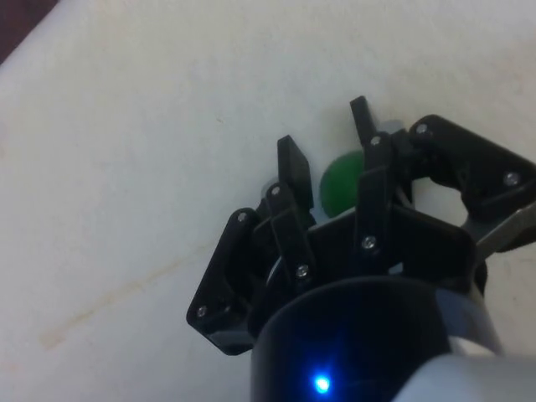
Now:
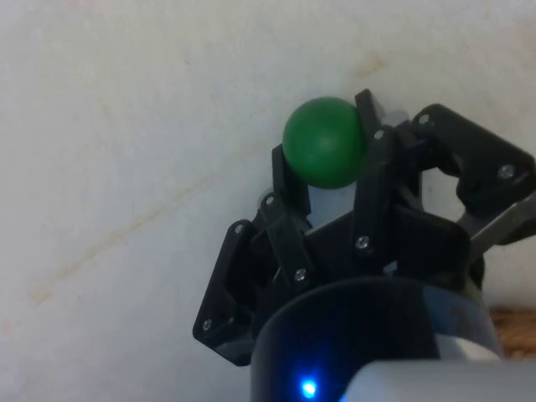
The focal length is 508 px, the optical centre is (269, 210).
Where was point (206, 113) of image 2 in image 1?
[234, 172]
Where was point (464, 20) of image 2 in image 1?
[499, 97]
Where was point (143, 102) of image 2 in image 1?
[171, 158]
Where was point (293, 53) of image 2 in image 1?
[326, 119]
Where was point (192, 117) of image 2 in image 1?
[219, 175]
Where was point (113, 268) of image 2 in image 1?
[127, 319]
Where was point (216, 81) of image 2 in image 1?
[246, 142]
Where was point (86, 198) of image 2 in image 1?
[105, 249]
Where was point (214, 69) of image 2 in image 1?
[245, 131]
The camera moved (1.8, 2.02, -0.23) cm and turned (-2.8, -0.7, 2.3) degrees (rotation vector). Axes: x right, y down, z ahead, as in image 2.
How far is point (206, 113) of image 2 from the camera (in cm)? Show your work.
Match in image 1: (234, 172)
Lens distortion: small
With the camera's turn undone = (234, 172) rotated by (2.8, 0.7, -2.3) degrees = (238, 148)
Parallax in y = 148 - 113 = 35 px
Pixels from centre = 148 - 210 = -62 px
Depth = (focal length * move down - pixels from centre * move ahead) / parallax = (508 * 2.02 - (-62) * (-0.23)) / 35 = (1026.16 - 14.26) / 35 = 1011.9 / 35 = 28.9 cm
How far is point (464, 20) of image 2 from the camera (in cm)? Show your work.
Match in image 1: (499, 97)
Lens distortion: small
With the camera's turn undone = (499, 97) rotated by (2.8, 0.7, -2.3) degrees = (504, 60)
Parallax in x = 504 - 464 = 40 px
Pixels from centre = 504 - 269 = 235 px
Depth = (focal length * move right - pixels from centre * move ahead) / parallax = (508 * 1.8 - 235 * (-0.23)) / 40 = (914.4 - (-54.05)) / 40 = 968.45 / 40 = 24.2 cm
